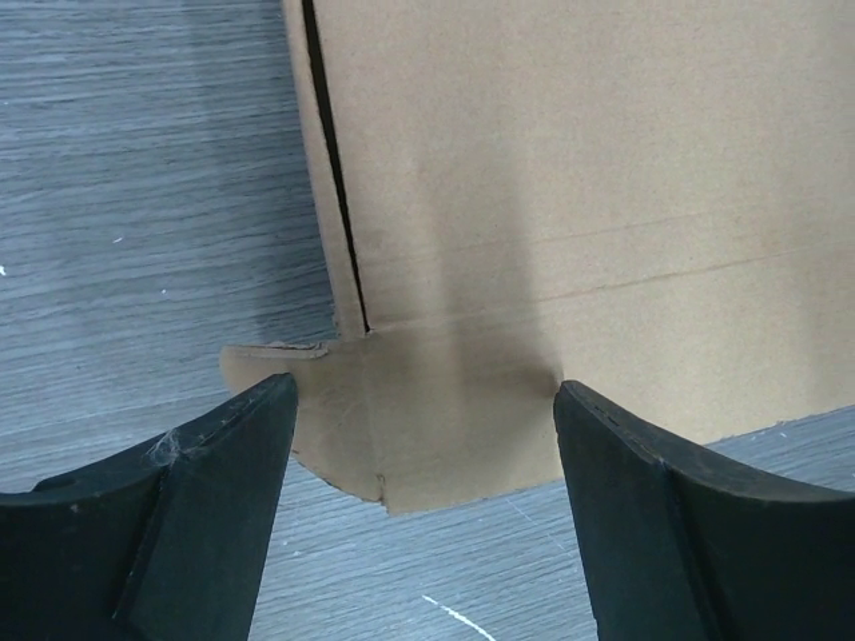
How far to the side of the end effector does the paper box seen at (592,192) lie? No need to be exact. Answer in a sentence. The side offset from the fingertips to the paper box works out to 5 centimeters to the right.
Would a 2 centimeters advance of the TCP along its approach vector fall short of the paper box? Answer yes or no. yes
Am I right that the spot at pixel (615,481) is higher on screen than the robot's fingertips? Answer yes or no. No.
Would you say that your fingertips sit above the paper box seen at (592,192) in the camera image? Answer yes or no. No.
